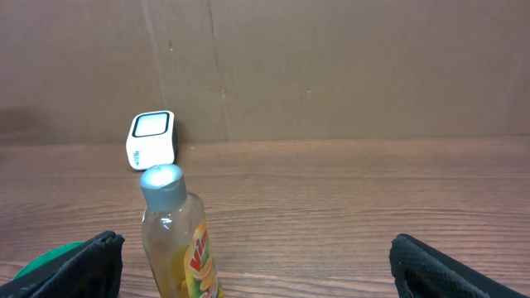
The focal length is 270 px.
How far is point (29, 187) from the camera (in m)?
0.525
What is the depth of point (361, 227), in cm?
36.1
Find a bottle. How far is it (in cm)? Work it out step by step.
Location: (175, 239)
Edges: (142, 242), (206, 227)
Apparent span = sqrt((206 - 142)^2 + (242 - 227)^2) = 66 px
True span: about 4.9 cm
Distance from the camera = focal length * true span / apparent span = 270 * 4.9 / 66 = 20.0 cm
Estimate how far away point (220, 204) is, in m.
0.431
